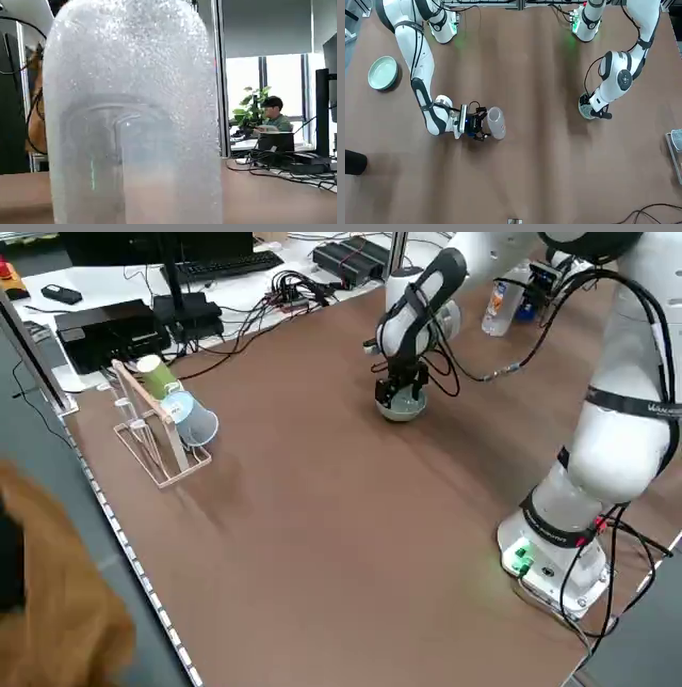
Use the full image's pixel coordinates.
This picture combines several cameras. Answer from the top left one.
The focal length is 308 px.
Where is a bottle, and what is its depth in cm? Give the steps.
Position in the image: (137, 161)
Edges: (48, 157), (218, 147)
Apparent span = √((218 − 48)² + (157 − 147)²) = 170 px
Real span ≈ 7.9 cm
Distance = focal length × real span / apparent span = 308 × 7.9 / 170 = 14.3 cm
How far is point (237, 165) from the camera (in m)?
1.171
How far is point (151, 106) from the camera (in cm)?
13.1
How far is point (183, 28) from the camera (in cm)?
13.4
